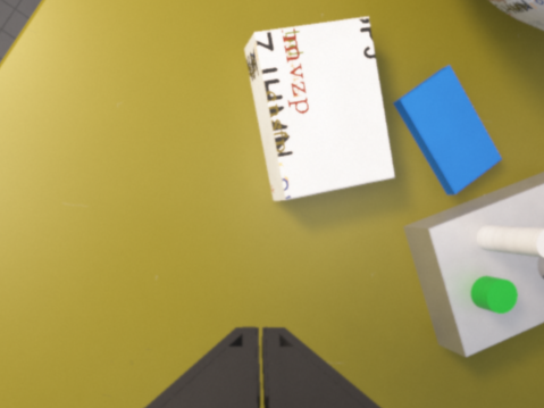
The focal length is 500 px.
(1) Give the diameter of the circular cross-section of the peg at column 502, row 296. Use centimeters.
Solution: 1.8
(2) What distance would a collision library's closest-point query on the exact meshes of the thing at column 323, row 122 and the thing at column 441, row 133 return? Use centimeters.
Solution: 1.9
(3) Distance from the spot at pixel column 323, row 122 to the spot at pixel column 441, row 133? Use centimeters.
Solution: 7.5
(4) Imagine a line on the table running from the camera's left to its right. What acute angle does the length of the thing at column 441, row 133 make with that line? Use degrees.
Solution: 55
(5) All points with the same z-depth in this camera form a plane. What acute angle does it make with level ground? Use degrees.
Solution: 14
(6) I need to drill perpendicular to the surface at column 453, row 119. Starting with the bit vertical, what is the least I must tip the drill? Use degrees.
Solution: 0
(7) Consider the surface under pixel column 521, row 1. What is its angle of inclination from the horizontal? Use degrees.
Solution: 76
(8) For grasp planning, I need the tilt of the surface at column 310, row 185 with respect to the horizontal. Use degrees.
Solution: 0
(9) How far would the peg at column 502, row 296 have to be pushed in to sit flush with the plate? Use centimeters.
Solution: 1.3
